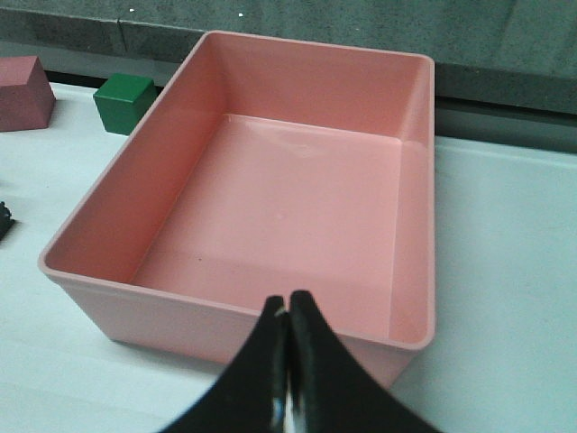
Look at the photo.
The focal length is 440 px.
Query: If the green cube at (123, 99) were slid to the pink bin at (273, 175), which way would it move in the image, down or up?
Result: down
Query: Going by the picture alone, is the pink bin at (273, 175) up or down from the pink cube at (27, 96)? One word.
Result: down
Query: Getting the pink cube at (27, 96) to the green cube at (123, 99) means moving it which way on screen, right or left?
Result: right
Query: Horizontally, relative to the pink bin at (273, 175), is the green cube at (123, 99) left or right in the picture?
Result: left
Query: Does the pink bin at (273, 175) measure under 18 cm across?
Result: Nope
